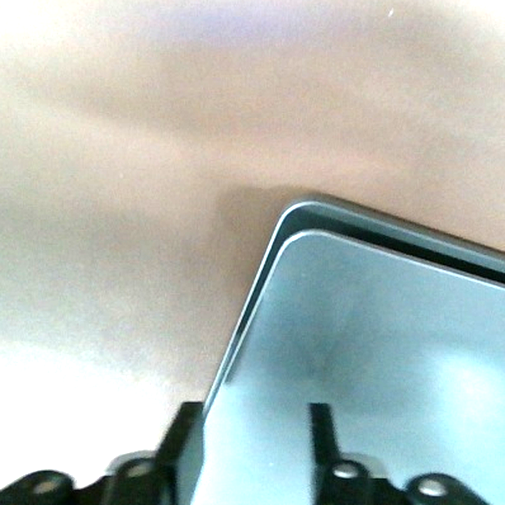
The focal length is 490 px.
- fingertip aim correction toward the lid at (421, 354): 0.060 m right and 0.021 m up
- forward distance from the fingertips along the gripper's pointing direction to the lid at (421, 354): 0.017 m
